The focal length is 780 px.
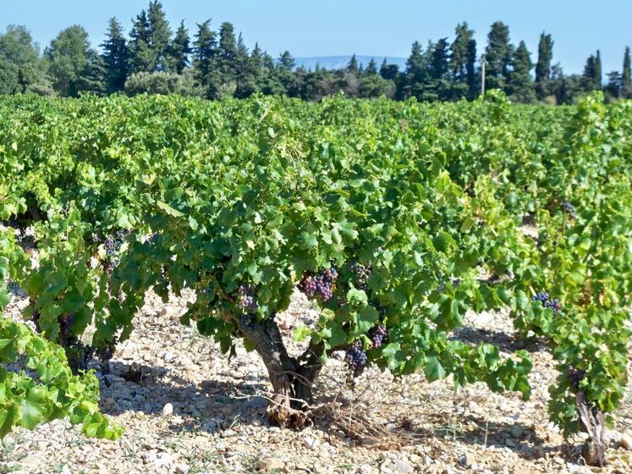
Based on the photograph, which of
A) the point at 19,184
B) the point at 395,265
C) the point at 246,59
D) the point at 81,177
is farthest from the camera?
the point at 246,59

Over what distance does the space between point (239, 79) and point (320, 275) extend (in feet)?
152

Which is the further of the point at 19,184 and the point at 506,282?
the point at 19,184

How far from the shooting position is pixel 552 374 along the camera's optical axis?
522cm

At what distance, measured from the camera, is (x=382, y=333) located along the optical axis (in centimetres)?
370

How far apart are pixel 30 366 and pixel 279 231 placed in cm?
119

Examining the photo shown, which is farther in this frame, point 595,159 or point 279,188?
point 595,159

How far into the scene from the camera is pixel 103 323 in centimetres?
405

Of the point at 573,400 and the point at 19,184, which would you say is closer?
the point at 573,400

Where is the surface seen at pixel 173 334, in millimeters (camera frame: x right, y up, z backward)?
(-981, -674, -5359)

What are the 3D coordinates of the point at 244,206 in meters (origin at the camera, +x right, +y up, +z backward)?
(-0.32, 0.13, -3.47)

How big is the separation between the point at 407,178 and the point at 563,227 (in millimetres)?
2872

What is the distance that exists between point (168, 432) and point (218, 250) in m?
1.01

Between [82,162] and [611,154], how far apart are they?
6258 millimetres

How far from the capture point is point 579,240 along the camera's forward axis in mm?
4887

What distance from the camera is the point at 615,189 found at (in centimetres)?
652

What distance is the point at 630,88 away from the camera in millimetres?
62719

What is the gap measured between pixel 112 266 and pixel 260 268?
5.83 feet

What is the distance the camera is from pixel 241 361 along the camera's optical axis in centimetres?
494

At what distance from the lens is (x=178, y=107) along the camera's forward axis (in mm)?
10375

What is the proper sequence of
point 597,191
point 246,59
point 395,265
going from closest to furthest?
point 395,265 → point 597,191 → point 246,59

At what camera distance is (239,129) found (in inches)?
433

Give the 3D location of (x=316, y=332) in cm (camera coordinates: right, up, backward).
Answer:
(0, -44, -357)
